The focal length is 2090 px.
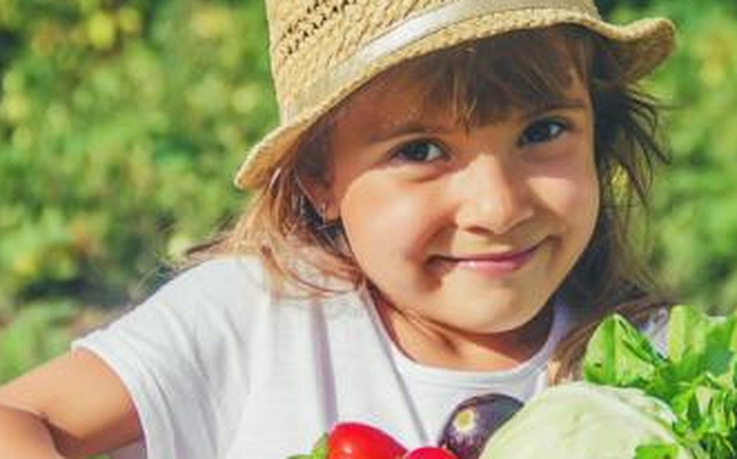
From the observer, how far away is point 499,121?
2.55m

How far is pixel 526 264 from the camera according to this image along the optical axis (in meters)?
2.59

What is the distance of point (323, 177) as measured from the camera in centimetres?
283

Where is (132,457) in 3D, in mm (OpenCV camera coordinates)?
(-310, 300, 2777)

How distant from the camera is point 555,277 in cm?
265

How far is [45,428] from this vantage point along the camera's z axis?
2526 mm

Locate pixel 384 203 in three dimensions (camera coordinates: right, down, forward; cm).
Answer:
(2, -3, 261)

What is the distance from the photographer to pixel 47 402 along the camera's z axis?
2.59 metres

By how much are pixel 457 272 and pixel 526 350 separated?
0.29m

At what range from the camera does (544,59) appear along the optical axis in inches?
102

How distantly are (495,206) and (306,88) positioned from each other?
30 cm

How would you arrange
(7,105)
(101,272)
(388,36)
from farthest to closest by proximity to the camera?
1. (7,105)
2. (101,272)
3. (388,36)

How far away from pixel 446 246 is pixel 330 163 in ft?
0.82

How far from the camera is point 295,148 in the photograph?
2767 mm

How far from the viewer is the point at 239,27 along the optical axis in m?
7.36

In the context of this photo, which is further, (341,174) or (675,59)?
(675,59)

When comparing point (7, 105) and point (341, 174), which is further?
point (7, 105)

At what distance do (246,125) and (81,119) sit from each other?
73 cm

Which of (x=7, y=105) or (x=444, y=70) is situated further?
(x=7, y=105)

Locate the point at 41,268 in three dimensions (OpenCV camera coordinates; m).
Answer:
(-0.93, 0.11, 6.03)

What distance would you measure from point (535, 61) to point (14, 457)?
79 cm

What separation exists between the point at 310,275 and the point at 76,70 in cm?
481

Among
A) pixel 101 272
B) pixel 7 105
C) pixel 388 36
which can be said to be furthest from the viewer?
pixel 7 105
